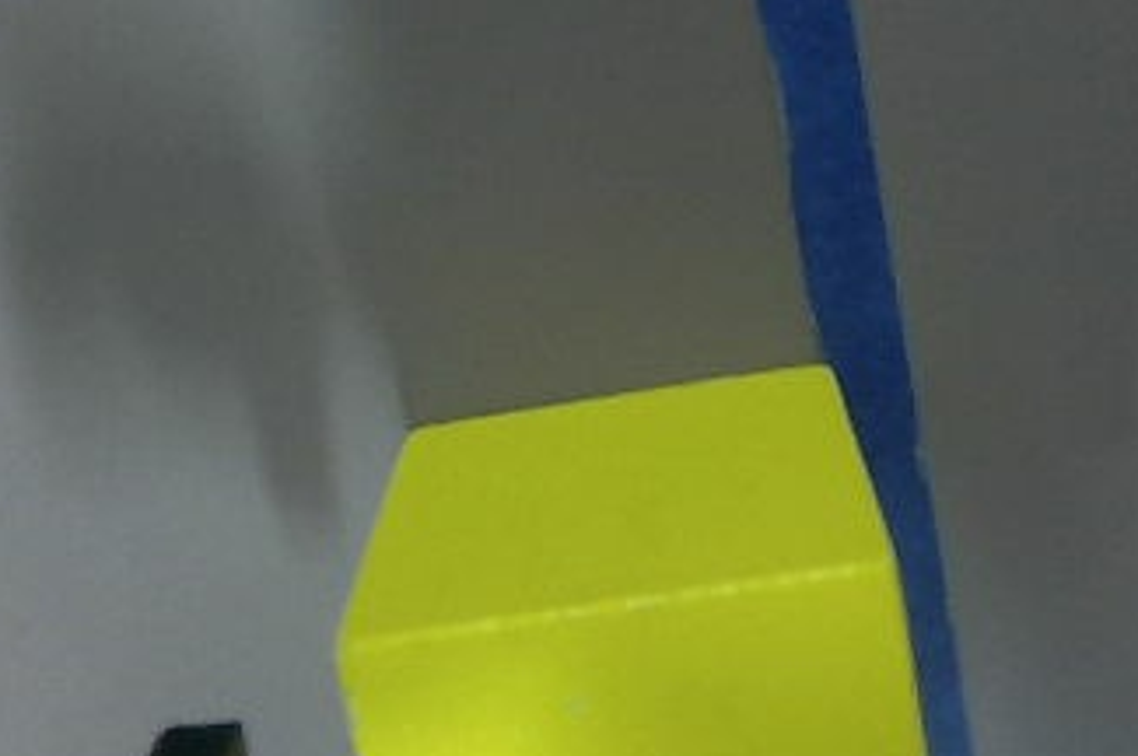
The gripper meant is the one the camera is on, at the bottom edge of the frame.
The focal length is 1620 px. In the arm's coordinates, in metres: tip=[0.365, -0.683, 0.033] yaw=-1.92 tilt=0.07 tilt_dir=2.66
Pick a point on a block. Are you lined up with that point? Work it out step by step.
Block: at (635, 691)
Spot straight below the gripper: (734, 752)
Gap right in the picture: about -0.009 m
Gap up in the picture: about 0.016 m
Picture right, in the arm's axes = (cos(yaw), sin(yaw)) = (cos(-1.92), sin(-1.92)) = (-0.342, -0.940)
Picture up, in the arm's axes = (-sin(yaw), cos(yaw)) = (0.940, -0.342)
Move = gap right * picture right + gap up * picture up = -0.009 * (-0.342, -0.940) + 0.016 * (0.940, -0.342) = (0.018, 0.003) m
Target = tip + move = (0.365, -0.683) + (0.018, 0.003) = (0.383, -0.680) m
Distance to move = sqrt(0.018^2 + 0.003^2) = 0.018 m
Lined up (within 0.02 m)? 0.018 < 0.02, so yes
